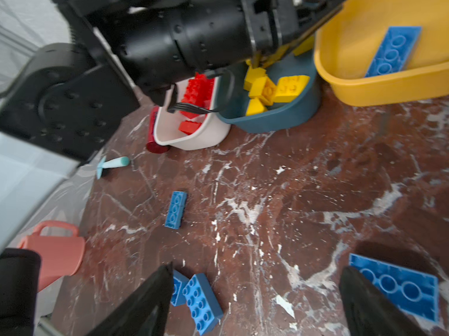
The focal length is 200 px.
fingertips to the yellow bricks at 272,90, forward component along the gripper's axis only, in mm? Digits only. 279
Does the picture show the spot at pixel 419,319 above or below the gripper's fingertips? below
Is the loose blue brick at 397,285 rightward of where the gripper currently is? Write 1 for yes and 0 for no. 1
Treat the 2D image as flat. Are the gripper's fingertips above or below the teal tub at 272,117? below
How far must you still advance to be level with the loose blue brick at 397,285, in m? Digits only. 0.045
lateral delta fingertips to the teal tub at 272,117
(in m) right: 0.027
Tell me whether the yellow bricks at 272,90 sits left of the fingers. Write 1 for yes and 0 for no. 0
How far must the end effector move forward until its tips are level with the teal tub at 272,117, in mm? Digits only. 193
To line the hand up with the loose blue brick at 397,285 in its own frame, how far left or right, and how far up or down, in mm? right: 127, down: 80
